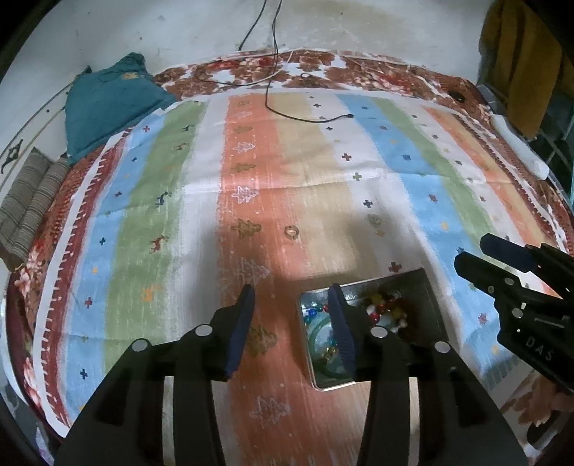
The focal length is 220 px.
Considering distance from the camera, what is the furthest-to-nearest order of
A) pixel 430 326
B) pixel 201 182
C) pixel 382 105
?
pixel 382 105 → pixel 201 182 → pixel 430 326

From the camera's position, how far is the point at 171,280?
0.252 m

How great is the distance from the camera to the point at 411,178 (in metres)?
0.361

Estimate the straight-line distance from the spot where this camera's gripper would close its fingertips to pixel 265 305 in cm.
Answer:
12.1

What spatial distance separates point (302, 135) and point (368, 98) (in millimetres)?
344

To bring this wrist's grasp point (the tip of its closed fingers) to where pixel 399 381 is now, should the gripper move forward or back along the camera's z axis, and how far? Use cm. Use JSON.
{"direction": "back", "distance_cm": 7.9}

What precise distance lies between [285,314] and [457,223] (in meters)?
0.339

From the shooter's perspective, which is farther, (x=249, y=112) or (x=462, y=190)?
(x=249, y=112)

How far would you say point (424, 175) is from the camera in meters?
0.371

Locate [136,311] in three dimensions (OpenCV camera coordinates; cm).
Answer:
(-20.1, 9.7, 22.4)

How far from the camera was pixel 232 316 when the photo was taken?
9.0 cm

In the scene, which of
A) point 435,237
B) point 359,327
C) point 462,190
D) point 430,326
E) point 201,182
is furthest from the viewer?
point 462,190

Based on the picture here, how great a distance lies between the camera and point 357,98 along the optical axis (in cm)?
55.8

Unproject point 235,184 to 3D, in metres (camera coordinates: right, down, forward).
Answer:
(-0.090, -0.085, 0.343)

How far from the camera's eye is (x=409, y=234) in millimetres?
301

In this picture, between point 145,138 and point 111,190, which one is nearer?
point 111,190

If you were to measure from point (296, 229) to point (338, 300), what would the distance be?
0.672ft

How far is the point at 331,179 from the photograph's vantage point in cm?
35.7

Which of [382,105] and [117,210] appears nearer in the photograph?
[117,210]

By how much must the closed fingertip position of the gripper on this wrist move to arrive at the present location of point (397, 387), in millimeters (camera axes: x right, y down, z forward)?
(32, 11, -81)

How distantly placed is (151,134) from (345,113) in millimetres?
507

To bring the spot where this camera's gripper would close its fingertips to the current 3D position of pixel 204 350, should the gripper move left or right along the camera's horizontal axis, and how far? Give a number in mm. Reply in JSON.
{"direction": "left", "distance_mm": 31}

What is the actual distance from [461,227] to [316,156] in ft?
0.992

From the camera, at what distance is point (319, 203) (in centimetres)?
33.0

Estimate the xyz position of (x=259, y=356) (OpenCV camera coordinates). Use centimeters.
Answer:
(-3.3, 12.6, 20.7)

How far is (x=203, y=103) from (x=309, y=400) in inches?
27.41

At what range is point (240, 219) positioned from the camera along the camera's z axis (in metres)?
0.304
